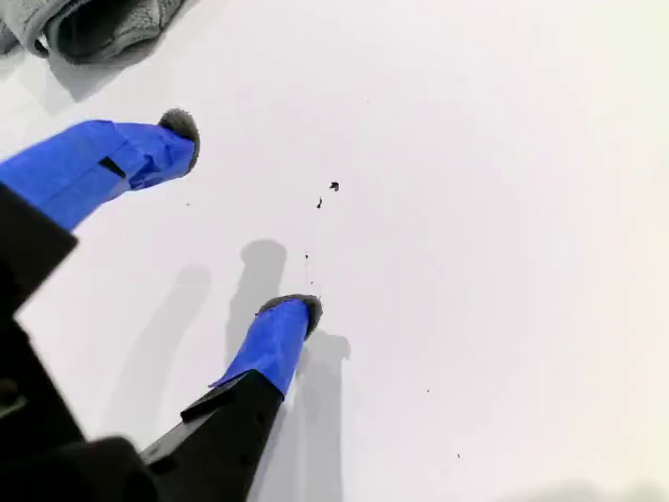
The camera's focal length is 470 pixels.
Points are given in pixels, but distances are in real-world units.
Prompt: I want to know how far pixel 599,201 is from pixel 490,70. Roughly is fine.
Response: Approximately 6 cm

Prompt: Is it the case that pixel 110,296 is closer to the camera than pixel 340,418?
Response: No

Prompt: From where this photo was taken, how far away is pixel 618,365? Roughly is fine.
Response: Approximately 12 cm

